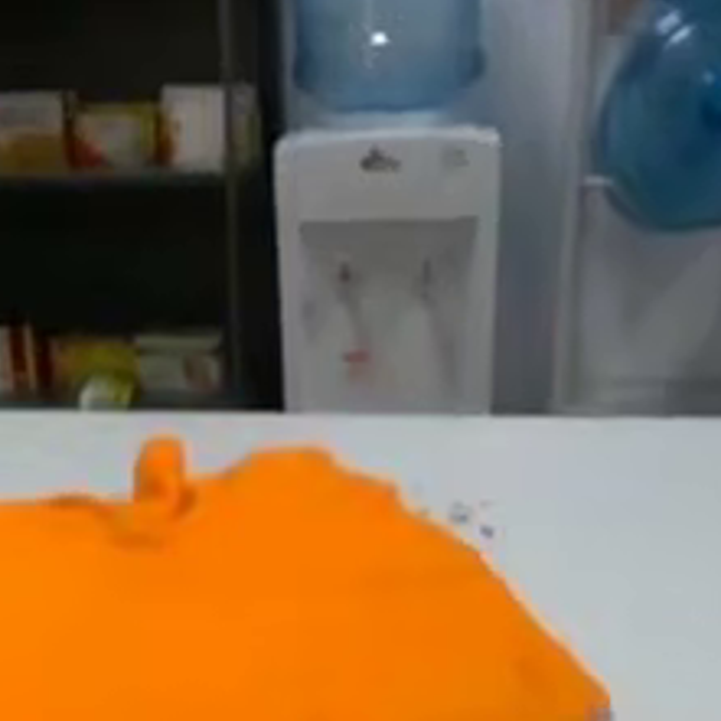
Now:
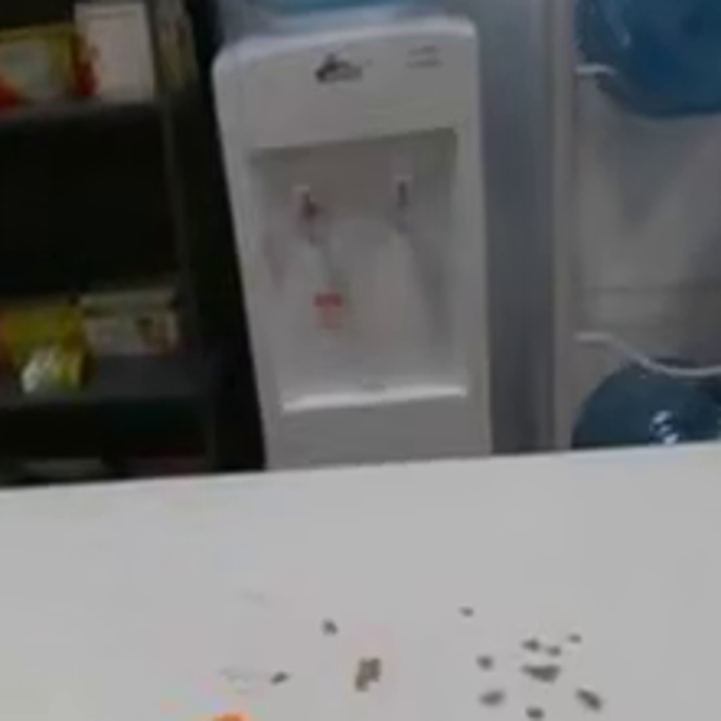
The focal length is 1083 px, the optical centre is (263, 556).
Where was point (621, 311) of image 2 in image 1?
[615, 395]
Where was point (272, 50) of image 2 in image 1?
[326, 140]
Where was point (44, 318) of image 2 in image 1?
[101, 350]
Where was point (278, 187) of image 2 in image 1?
[321, 255]
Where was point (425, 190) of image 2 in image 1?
[447, 269]
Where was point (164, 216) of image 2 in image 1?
[219, 276]
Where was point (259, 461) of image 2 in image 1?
hidden
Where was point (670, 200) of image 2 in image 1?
[665, 305]
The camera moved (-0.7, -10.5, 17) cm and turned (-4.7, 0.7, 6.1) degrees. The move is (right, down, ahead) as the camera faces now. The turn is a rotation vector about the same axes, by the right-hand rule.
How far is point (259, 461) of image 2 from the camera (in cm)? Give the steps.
Same point in image 1: hidden, so can't triangulate
Depth by eye ≈ 163.0 cm
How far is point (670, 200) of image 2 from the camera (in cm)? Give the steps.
Same point in image 1: (665, 305)
Lens distortion: small
Without the rotation = (665, 305) rotated by (4.7, -0.7, -6.1) degrees = (625, 169)
Parallax in x = 625 - 670 = -45 px
Pixels from centre = 625 - 263 = 362 px
Depth = (focal length × move right - pixels from centre × move ahead) / parallax = (1083 × (-0.7) - 362 × 17) / (-45) = (-758.1 - 6154) / (-45) = -6912.1 / (-45) = 153.6 cm
